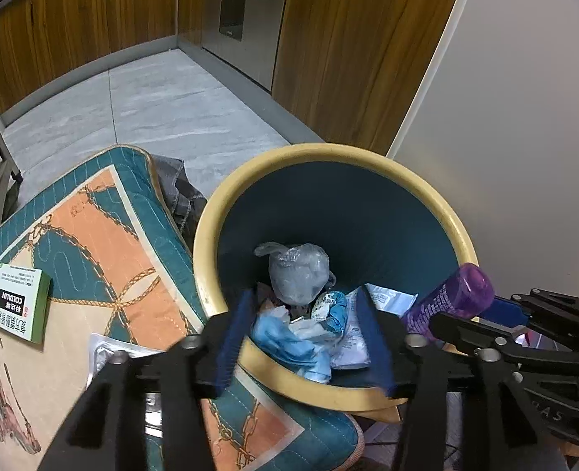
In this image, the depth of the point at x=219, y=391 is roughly 66 mm.
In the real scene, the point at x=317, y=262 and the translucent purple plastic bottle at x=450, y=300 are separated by 204 mm, point to point.
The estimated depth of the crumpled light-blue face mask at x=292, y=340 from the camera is 252 mm.
